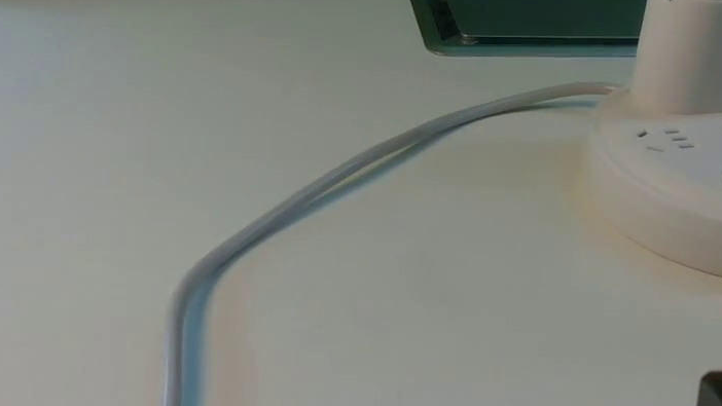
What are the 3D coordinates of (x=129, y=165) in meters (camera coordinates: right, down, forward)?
(-0.101, -0.016, 0.412)

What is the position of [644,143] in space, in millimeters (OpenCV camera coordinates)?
(116, -25, 376)

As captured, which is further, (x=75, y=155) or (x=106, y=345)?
(x=75, y=155)

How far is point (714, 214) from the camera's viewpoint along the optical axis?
0.340 meters

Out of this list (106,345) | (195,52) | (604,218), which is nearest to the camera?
(106,345)

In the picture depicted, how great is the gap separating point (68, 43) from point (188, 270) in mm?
218

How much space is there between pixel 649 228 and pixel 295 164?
156 millimetres

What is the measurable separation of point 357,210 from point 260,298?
0.222ft

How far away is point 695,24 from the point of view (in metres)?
0.372

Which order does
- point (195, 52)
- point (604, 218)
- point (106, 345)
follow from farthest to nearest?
point (195, 52) → point (604, 218) → point (106, 345)

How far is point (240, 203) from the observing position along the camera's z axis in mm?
390

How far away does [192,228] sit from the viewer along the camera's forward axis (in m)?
0.374

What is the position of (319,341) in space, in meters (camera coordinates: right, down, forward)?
(-0.014, 0.048, 0.320)

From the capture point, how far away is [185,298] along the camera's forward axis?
337 mm

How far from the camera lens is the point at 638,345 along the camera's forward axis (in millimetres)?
322

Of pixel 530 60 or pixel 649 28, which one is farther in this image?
pixel 530 60

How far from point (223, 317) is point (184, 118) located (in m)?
0.148

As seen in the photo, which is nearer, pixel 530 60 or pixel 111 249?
pixel 111 249

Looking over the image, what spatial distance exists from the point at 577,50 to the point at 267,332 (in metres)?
0.281

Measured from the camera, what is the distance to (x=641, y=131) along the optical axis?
385 millimetres

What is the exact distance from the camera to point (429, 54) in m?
0.516

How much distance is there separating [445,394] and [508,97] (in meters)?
0.207

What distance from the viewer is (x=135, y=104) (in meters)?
0.459
